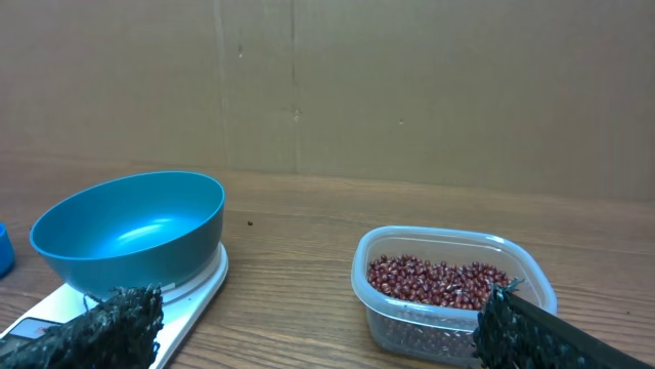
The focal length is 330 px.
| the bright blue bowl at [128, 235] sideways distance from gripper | left 227 millimetres |
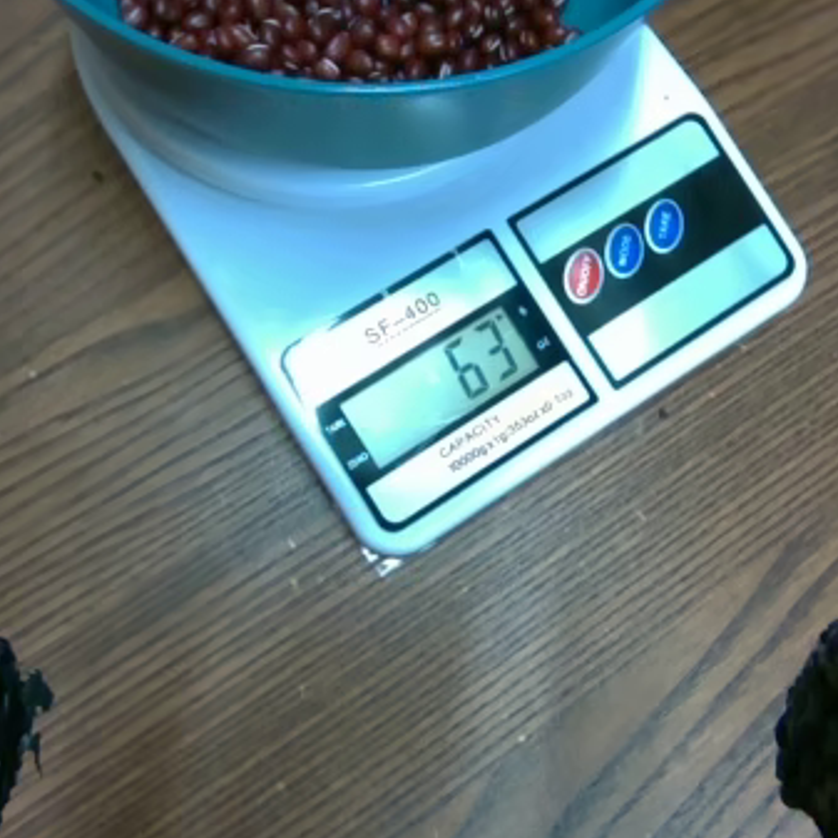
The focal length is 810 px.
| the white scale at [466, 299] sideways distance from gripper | right 12 millimetres |
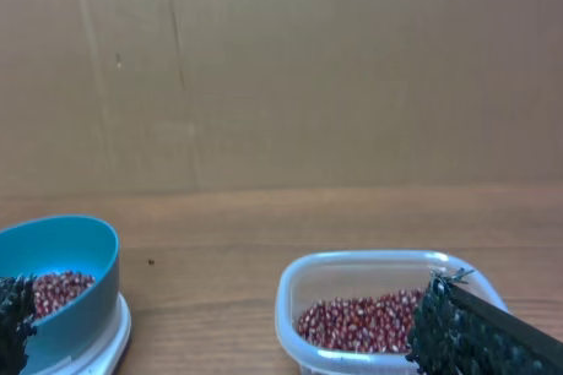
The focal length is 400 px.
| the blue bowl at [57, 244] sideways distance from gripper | left 181 millimetres |
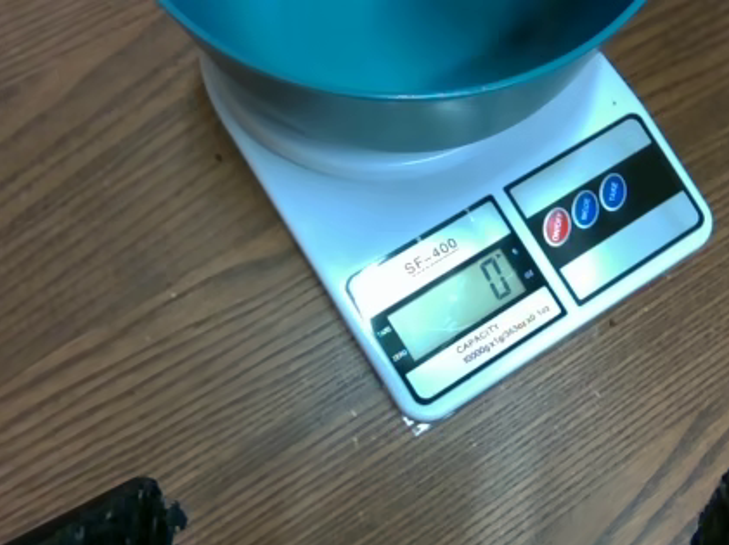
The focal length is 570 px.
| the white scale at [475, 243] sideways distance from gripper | right 12 millimetres |
